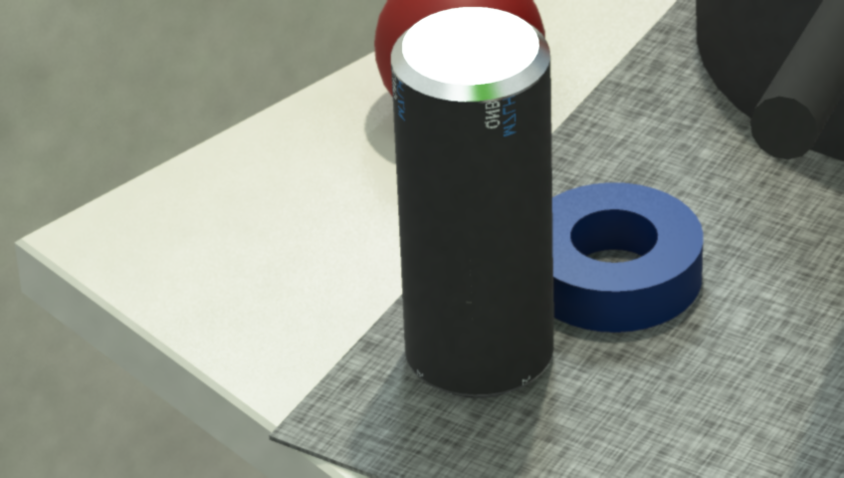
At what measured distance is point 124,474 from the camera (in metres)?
1.483

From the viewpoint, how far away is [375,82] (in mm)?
1282

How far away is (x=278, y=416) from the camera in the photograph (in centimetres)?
112.1

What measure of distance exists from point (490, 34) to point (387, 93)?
216 mm

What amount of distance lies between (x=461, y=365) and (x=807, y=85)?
169 millimetres

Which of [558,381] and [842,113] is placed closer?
[558,381]

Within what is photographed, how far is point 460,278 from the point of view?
108.5 cm

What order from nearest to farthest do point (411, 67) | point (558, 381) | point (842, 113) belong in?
point (411, 67) < point (558, 381) < point (842, 113)

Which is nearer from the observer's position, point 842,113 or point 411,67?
point 411,67

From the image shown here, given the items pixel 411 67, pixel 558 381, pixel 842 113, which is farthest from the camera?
pixel 842 113

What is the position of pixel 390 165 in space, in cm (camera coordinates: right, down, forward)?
(-1.2, -2.8, 123.7)

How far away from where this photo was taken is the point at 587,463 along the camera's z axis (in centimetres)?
109.3

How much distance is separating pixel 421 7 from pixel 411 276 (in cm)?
15.3

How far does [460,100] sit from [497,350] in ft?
0.349

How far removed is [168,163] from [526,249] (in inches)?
8.26

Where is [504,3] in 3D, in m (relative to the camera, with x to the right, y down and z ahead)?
(0.031, -0.090, 1.216)

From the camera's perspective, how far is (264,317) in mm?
1165

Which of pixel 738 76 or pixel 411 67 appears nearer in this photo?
pixel 411 67

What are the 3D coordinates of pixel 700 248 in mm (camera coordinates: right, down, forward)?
(100, 3, 1154)

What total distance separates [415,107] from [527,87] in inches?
1.47

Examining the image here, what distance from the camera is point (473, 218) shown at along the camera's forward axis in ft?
3.507

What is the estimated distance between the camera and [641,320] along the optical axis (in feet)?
3.760

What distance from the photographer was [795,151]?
1.016 meters
